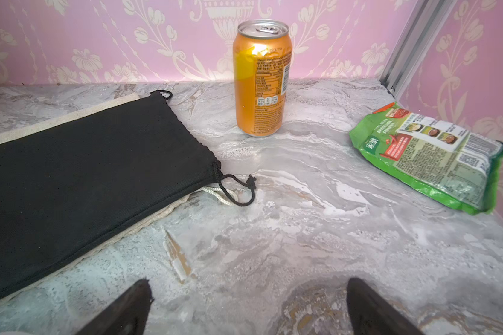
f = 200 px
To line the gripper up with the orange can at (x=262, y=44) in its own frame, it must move 4.2 inches up.
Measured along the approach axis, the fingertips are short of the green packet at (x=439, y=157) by 5.9 inches.
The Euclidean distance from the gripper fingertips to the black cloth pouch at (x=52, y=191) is 8.9 inches.
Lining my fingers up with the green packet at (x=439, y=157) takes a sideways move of 8.5 inches right.
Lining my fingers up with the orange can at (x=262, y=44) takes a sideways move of 0.6 inches right.
